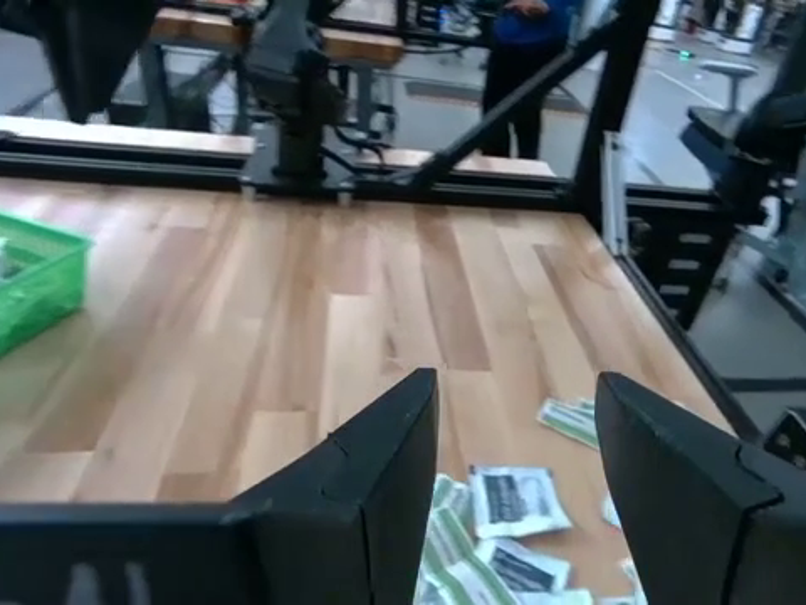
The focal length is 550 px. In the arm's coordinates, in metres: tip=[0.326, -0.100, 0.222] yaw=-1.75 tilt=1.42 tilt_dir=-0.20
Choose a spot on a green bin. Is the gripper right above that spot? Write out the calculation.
Green bin: pixel (15, 310)
Spot straight below the gripper: below the image
Gap right in the image ~ -0.309 m
Gap up in the image ~ 0.236 m
Image right, in the arm's axes = (cos(yaw), sin(yaw)) = (cos(-1.75), sin(-1.75)) = (-0.178, -0.984)
Image up, in the arm's axes = (-sin(yaw), cos(yaw)) = (0.984, -0.178)
Move = gap right * image right + gap up * image up = -0.309 * (-0.178, -0.984) + 0.236 * (0.984, -0.178) = (0.287, 0.262) m
Target = tip + move = (0.326, -0.100) + (0.287, 0.262) = (0.613, 0.162) m
Distance to move = sqrt(0.287**2 + 0.262**2) = 0.389 m
Lined up (within 0.02 m)? 0.389 >= 0.02, so no
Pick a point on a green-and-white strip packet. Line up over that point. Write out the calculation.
Green-and-white strip packet: pixel (568, 419)
Spot straight below the gripper: below the image
Gap right in the image ~ 0.086 m
Gap up in the image ~ 0.226 m
Image right, in the arm's axes = (cos(yaw), sin(yaw)) = (cos(-1.75), sin(-1.75)) = (-0.178, -0.984)
Image up, in the arm's axes = (-sin(yaw), cos(yaw)) = (0.984, -0.178)
Move = gap right * image right + gap up * image up = 0.086 * (-0.178, -0.984) + 0.226 * (0.984, -0.178) = (0.207, -0.125) m
Target = tip + move = (0.326, -0.100) + (0.207, -0.125) = (0.533, -0.225) m
Distance to move = sqrt(0.207**2 + (-0.125)**2) = 0.242 m
Lined up before the move (within 0.02 m)? 0.242 >= 0.02, so no
